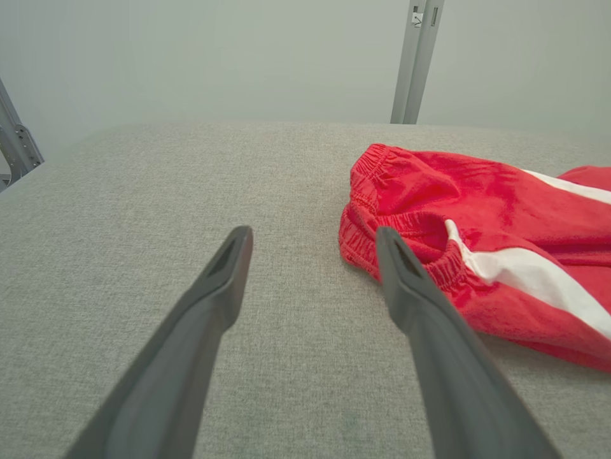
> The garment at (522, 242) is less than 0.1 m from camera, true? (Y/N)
N
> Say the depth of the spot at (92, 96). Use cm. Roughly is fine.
about 74 cm
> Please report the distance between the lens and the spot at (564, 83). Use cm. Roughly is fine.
about 70 cm
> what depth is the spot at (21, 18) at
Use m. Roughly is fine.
about 0.63 m
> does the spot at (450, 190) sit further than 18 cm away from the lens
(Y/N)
Y
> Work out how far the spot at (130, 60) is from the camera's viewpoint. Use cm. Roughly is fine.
about 69 cm
